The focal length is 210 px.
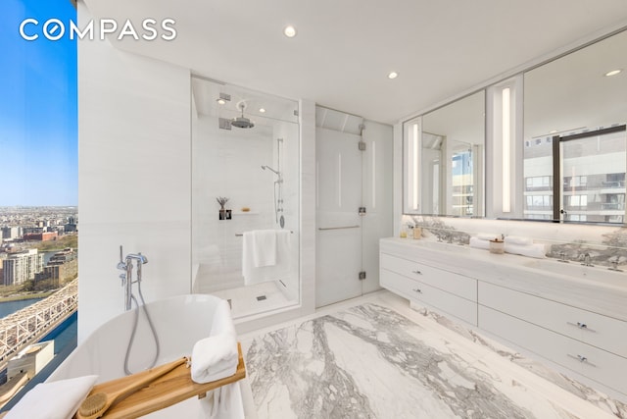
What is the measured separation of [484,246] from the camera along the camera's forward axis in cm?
215

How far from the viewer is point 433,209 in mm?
2703

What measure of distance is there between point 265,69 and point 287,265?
6.66 ft

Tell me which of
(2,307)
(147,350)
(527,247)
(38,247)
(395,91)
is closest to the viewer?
(2,307)

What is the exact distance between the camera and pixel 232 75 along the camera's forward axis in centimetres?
201

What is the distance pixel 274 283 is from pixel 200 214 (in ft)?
3.70

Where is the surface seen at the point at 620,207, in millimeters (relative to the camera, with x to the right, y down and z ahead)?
(2136, -14, 1484)

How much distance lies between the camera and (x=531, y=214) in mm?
1894

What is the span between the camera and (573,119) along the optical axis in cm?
168

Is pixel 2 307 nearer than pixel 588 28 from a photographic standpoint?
Yes

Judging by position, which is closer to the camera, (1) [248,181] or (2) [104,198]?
(2) [104,198]

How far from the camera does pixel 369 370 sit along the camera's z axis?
171 centimetres

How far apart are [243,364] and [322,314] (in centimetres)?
164

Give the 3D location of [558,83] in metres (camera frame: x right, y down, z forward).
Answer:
(1.97, -1.00, 1.71)

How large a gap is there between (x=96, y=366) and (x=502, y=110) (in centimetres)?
373

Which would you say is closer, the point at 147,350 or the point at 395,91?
the point at 147,350

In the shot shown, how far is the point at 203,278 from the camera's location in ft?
7.06

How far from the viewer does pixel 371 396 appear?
149cm

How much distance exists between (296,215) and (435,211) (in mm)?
1745

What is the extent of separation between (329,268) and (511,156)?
2.23 m

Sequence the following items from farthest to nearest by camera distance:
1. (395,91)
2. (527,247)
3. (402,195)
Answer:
1. (402,195)
2. (395,91)
3. (527,247)

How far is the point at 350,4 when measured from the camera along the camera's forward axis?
130cm

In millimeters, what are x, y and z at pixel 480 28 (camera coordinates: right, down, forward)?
(1146, -1237, 1464)
